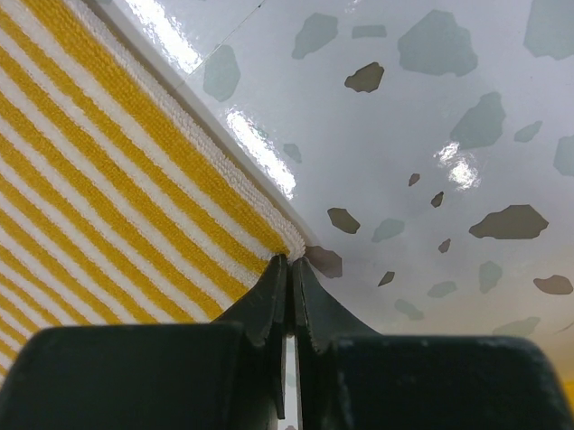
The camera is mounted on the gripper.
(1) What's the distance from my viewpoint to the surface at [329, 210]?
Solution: 13.9 cm from the camera.
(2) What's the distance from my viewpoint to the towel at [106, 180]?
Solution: 14.9 cm from the camera.
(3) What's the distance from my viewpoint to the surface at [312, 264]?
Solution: 15.0 cm from the camera.
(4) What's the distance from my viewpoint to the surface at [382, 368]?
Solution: 3.1 cm from the camera.
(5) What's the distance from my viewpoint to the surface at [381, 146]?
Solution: 12.5 cm from the camera.
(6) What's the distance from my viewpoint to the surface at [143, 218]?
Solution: 15.3 cm from the camera.
